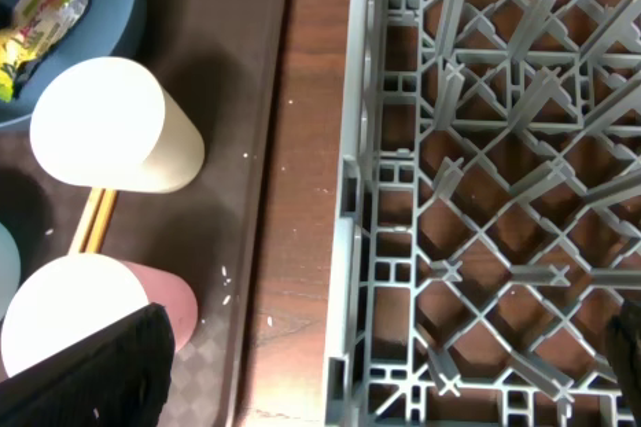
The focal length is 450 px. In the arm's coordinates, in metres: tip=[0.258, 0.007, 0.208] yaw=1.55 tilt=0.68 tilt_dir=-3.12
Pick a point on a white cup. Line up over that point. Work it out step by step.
White cup: at (115, 136)
Where the gripper would land: (394, 308)
Offset right in the image ≈ -0.153 m
Offset up in the image ≈ 0.092 m
Image right, in the arm's axes = (cos(yaw), sin(yaw)) = (cos(1.55), sin(1.55)) = (0.021, 1.000)
Image up, in the arm's axes = (-sin(yaw), cos(yaw)) = (-1.000, 0.021)
Move = offset right × image right + offset up × image up = -0.153 × (0.021, 1.000) + 0.092 × (-1.000, 0.021) = (-0.095, -0.151) m
Target = tip + move = (0.258, 0.007) + (-0.095, -0.151) = (0.163, -0.144) m
Length of the move = √((-0.095)² + (-0.151)²) = 0.178 m
Lined up before the move (within 0.02 m)? 0.178 ≥ 0.02, so no
